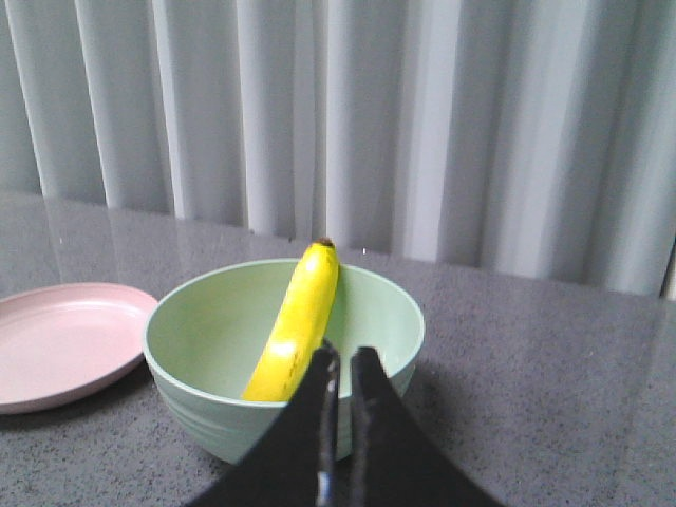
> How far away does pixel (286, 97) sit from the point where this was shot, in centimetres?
73 centimetres.
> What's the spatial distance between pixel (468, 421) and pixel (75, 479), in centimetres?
Estimated: 29 centimetres.
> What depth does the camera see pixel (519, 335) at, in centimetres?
Around 54 centimetres.
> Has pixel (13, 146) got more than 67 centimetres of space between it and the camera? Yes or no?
yes
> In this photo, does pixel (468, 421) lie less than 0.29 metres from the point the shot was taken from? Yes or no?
no
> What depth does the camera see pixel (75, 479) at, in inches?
About 14 inches.
